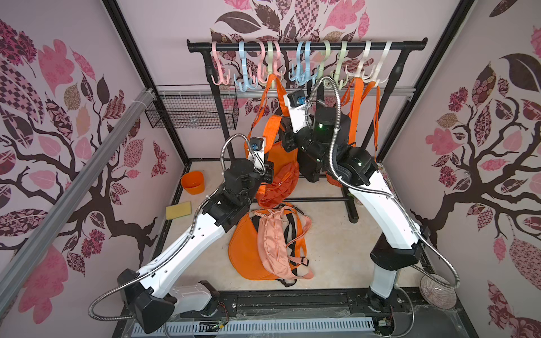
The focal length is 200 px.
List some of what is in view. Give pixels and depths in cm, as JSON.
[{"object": "orange plastic cup", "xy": [190, 180], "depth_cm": 112.6}, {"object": "black wire basket", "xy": [219, 111], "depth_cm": 71.6}]
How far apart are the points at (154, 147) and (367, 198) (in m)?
0.946
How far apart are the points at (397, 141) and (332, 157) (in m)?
0.925
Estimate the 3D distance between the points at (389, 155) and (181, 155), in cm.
121.5
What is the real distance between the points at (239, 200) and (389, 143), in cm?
101.7
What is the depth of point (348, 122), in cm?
38.8
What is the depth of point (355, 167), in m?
0.415
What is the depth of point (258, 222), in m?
0.945
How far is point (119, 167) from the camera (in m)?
0.743
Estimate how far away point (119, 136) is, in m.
0.705
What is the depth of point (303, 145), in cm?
48.5
